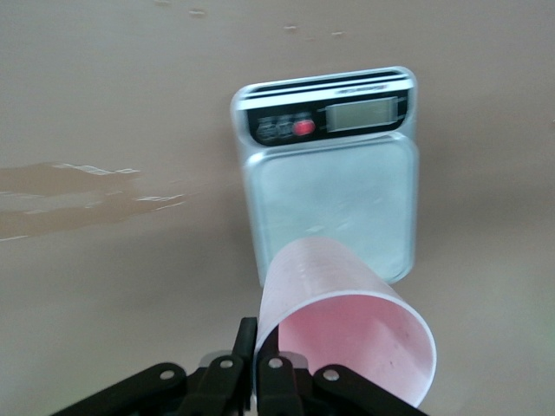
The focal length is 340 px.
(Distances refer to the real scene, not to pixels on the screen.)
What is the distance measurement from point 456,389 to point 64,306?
518 mm

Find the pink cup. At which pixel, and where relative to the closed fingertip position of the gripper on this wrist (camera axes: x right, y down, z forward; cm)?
(348, 334), offset (4.9, 0.7, 2.6)

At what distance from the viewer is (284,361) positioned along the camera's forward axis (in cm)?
11.9

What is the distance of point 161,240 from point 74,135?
0.393 feet

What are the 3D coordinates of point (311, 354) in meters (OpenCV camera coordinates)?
(0.018, 0.080, 0.189)

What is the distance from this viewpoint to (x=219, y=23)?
0.260 meters

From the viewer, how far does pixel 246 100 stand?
0.876 feet

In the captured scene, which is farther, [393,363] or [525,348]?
[525,348]

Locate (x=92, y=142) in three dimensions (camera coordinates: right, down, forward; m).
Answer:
(-0.161, -0.060, 0.286)

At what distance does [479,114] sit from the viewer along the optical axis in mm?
312

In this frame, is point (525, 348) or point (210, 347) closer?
point (210, 347)

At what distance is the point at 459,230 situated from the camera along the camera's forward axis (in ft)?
1.192

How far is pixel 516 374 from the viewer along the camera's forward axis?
475 millimetres

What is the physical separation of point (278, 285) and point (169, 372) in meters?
0.064

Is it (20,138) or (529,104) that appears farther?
(529,104)

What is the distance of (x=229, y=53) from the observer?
269 millimetres

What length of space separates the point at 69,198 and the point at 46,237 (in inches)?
1.92

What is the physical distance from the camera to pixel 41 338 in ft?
1.194
